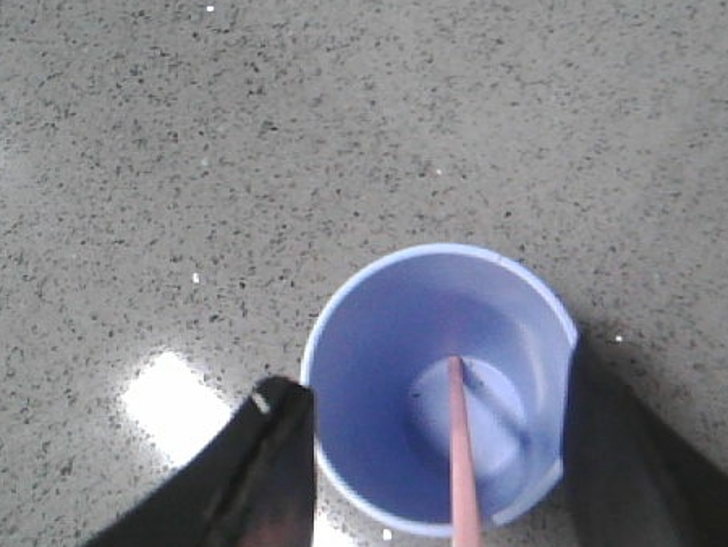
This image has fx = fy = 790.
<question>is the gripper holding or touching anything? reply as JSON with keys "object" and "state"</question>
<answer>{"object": "blue cup", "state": "fingers on either side of it, firm grip not clear"}</answer>
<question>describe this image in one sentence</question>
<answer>A blue cup with a thin pinkish stick in it sits on a speckled grey surface, with dark, blurry gripper fingers on either side.</answer>
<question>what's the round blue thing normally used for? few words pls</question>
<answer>holding drinks</answer>
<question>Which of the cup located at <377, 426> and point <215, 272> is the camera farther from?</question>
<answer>Point <215, 272>.</answer>
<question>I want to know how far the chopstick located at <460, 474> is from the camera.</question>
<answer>About 8.6 inches.</answer>
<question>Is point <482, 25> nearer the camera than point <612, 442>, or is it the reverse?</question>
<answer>Point <612, 442>.</answer>
